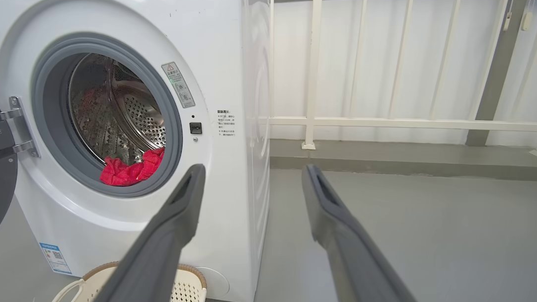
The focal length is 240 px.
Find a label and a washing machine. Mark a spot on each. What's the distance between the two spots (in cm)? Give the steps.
Label: pixel (169, 68), depth: about 41.4 cm
Washing machine: pixel (112, 41), depth: about 41.6 cm
Difference across the image: about 11.1 cm
Depth difference = 41.6 - 41.4 = 0.2 cm
Total distance = sqrt(difference across the image^2 + depth difference^2) = sqrt(11.1^2 + 0.2^2) = 11.1 cm
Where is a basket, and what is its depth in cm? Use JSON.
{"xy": [187, 294], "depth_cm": 57.1}
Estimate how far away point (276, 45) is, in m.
1.34
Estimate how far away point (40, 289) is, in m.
0.67
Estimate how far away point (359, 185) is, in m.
1.12
